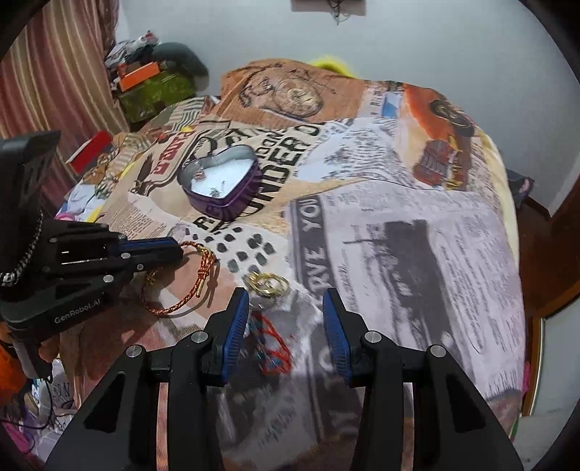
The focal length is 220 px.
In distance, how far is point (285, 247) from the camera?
0.176 meters

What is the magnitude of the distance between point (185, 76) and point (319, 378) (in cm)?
186.1

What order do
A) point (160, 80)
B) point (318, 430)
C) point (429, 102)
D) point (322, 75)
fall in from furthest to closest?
1. point (160, 80)
2. point (322, 75)
3. point (429, 102)
4. point (318, 430)

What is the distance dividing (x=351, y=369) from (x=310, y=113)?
0.550m

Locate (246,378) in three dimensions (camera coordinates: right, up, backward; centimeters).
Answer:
(-2.1, -8.2, -11.2)

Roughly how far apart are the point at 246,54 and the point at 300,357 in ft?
5.329

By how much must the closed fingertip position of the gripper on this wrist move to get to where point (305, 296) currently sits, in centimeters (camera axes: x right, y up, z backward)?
(1.4, -0.3, -2.2)

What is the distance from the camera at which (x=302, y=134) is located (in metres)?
0.315

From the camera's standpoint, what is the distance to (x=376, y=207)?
0.196m

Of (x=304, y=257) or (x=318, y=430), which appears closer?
(x=318, y=430)

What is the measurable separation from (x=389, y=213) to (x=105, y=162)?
1003mm

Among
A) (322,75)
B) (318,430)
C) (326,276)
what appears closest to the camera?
(318,430)

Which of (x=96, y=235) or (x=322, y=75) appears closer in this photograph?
(x=96, y=235)

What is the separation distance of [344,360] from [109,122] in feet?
6.424

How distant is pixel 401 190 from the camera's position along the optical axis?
221 mm

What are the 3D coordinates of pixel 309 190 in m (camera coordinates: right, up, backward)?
(0.029, 0.055, -0.242)

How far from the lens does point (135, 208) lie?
255mm

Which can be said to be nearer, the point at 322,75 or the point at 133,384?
the point at 133,384

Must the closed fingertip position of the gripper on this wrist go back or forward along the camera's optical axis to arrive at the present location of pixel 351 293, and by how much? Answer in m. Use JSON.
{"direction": "forward", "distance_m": 0.022}

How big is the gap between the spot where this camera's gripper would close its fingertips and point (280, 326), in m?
0.021

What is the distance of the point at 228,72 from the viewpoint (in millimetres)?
500

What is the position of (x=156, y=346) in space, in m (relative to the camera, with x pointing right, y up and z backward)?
(-0.085, -0.072, -0.121)

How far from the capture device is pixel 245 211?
251mm

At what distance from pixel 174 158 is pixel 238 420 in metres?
0.350

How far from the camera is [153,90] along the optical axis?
3.453ft

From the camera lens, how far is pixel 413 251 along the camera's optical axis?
0.181 meters

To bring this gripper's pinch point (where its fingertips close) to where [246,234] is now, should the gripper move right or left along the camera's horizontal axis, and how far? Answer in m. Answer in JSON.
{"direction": "left", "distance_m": 0.031}
